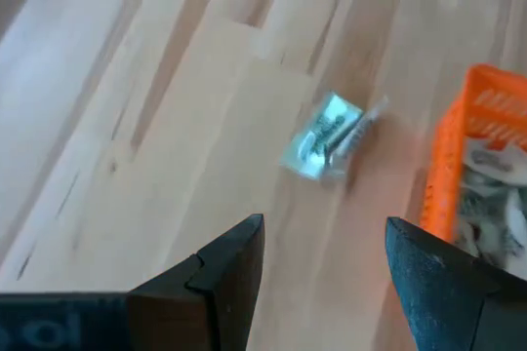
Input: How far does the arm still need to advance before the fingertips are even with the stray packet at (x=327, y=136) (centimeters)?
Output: approximately 11.1 centimeters
